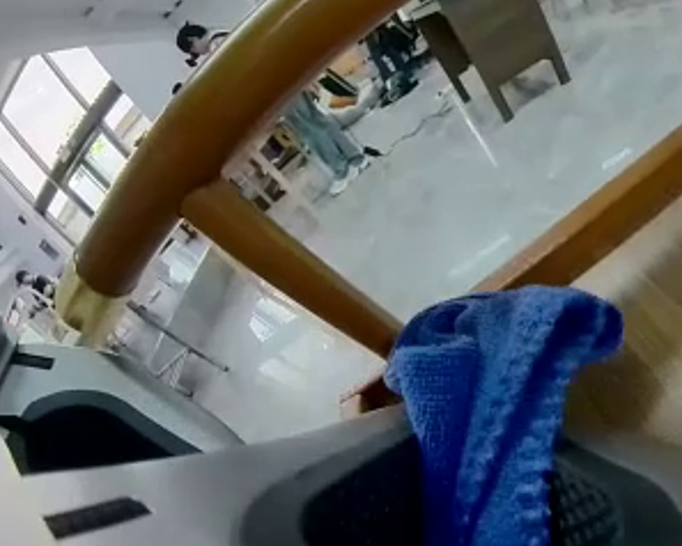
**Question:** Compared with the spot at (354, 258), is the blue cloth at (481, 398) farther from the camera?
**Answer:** no

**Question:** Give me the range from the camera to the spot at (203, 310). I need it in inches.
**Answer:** Maybe 115.6 in.

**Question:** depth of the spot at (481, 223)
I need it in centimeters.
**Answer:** Estimated at 133.7 cm.

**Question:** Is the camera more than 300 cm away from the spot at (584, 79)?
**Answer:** no

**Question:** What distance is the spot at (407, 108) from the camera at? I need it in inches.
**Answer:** Its depth is about 125.5 in.

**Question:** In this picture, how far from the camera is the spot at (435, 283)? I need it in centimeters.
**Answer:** 133.5 cm or so.

